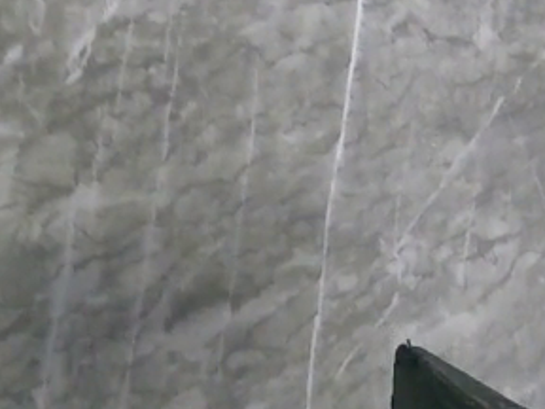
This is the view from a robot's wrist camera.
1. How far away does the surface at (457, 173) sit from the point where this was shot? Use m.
Looks like 0.336 m.
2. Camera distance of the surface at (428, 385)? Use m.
Its depth is about 0.128 m.
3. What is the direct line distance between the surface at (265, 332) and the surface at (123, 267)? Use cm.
Roughly 6.3 cm in a straight line.
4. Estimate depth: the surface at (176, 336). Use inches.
That's 10.4 in.
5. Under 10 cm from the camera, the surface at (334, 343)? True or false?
False
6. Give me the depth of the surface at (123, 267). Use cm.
Close to 25.5 cm.
